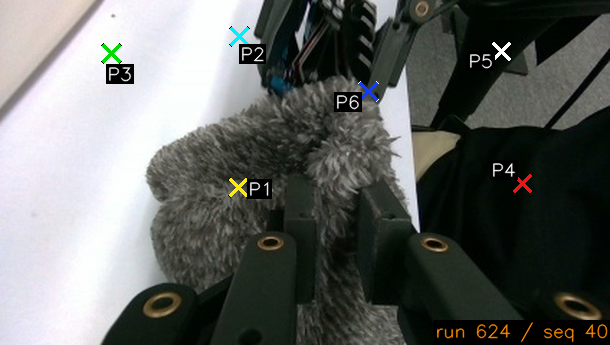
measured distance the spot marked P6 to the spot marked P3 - 25 centimeters
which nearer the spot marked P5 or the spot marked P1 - the spot marked P1
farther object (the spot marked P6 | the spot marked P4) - the spot marked P4
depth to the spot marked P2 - 28 centimeters
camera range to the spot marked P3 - 26 centimeters
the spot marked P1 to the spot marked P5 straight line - 41 centimeters
